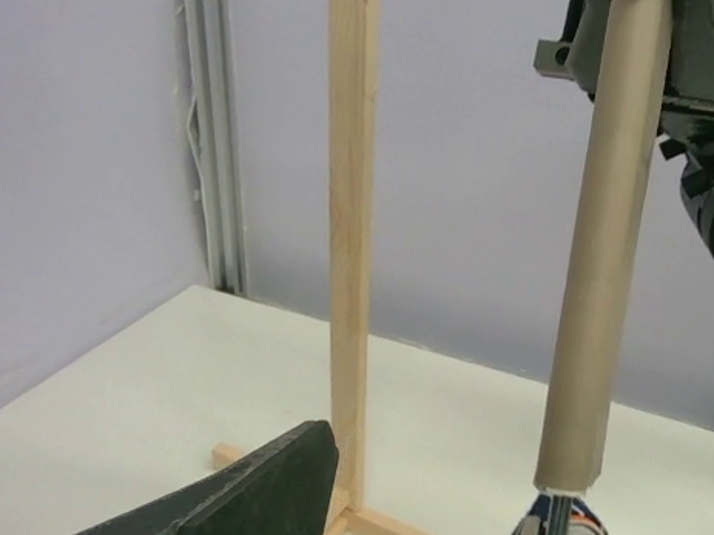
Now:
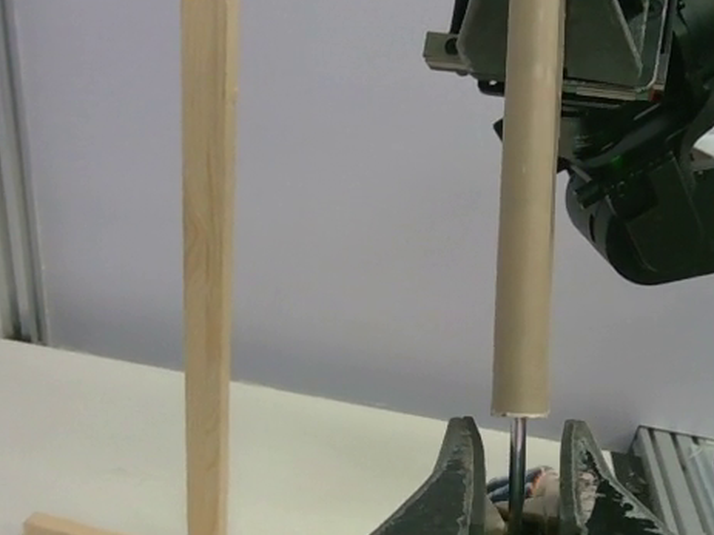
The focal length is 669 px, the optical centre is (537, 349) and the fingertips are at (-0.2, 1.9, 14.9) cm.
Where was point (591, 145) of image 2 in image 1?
[706, 132]
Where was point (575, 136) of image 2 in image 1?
[688, 124]
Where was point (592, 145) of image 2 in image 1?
[708, 132]
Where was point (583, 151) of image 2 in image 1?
[698, 137]
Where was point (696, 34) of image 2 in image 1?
out of view
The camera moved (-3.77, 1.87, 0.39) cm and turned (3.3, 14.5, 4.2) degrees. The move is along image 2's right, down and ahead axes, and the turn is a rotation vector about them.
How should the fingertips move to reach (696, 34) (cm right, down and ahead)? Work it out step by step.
Same point in image 1: out of view, so can't triangulate
Estimated depth: about 28.4 cm
Right of the camera = (x - centre x) * depth / focal length = (696 - 537) * 28.4 / 669 = 6.7 cm
Down from the camera = (y - centre y) * depth / focal length = (34 - 349) * 28.4 / 669 = -13.4 cm
Offset = (right, down, depth) - fingertips = (6.7, -13.4, 28.4) - (-0.2, 1.9, 14.9) = (6.9, -15.3, 13.5) cm
Between the fingers? no
